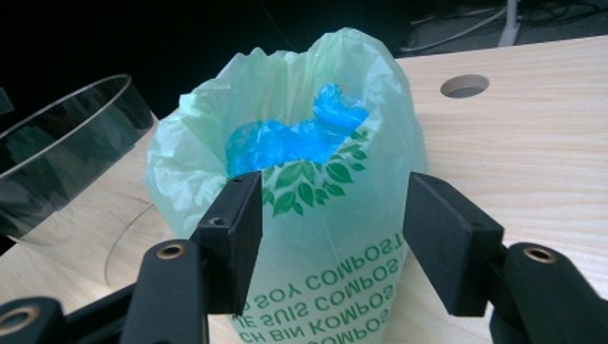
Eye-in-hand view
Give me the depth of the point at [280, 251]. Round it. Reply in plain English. Around 0.14m.
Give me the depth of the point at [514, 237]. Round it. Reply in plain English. Around 0.21m.
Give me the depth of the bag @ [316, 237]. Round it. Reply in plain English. Around 0.14m.
